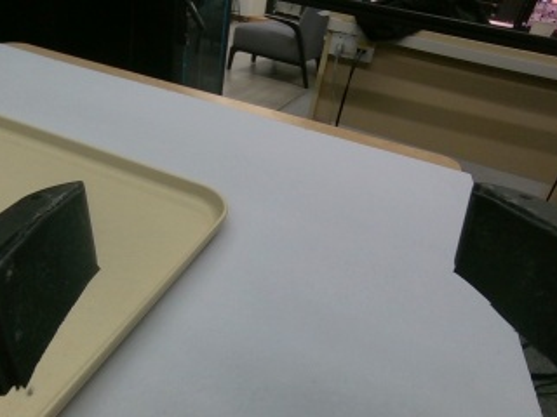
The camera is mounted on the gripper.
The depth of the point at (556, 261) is 7.2 cm.
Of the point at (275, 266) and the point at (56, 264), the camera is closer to the point at (56, 264).
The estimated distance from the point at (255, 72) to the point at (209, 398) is 373.6 cm.
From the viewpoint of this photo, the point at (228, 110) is 48.6 cm away.
